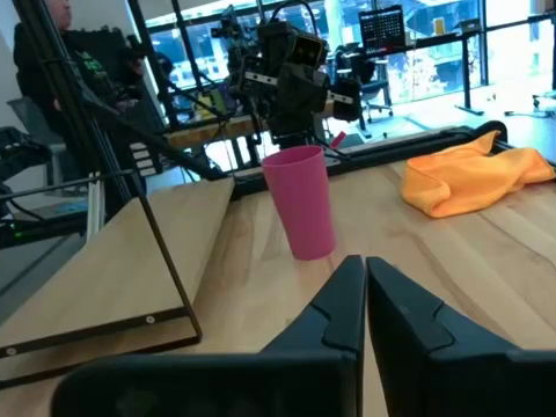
The maximum extent of the cup located at x=295, y=172 is roughly 15 cm.
Edge to edge, the cup located at x=295, y=172 spans 6 cm.
From the lens, the yellow-orange cloth located at x=460, y=180 is about 56 cm away.
